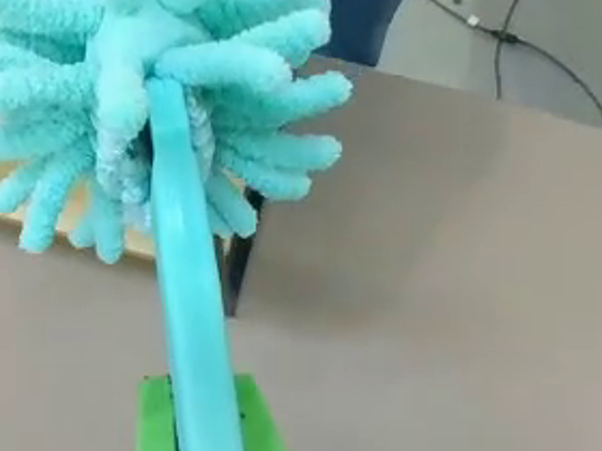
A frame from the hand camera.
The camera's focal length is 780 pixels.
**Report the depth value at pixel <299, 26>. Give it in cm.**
around 13.9 cm

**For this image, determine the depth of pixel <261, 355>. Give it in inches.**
around 21.3 in

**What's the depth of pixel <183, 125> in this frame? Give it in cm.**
around 13.2 cm

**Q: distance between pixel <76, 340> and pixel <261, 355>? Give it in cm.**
around 13.1 cm

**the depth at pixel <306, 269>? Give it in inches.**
around 22.0 in

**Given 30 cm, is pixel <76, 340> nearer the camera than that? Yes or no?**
no

